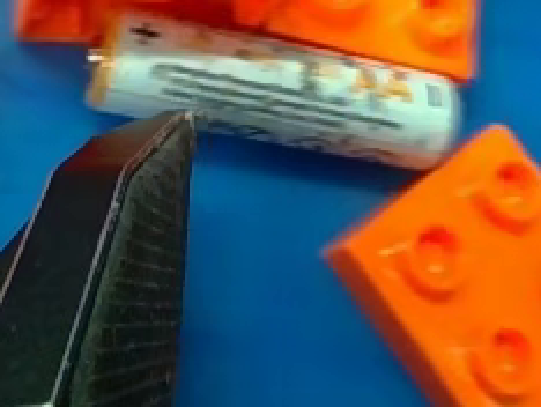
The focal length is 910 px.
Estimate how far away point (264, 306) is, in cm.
11.6
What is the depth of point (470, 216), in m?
0.12
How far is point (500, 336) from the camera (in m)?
0.12
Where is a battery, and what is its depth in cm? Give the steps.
Location: (260, 89)
Endpoints: (91, 55), (456, 128)
Size in the image = sqrt((456 - 91)**2 + (128 - 55)**2) = 372 px
Real size ~ 5.0 cm
Depth = focal length * real size / size in the image = 910 * 5.0 / 372 = 12.2 cm
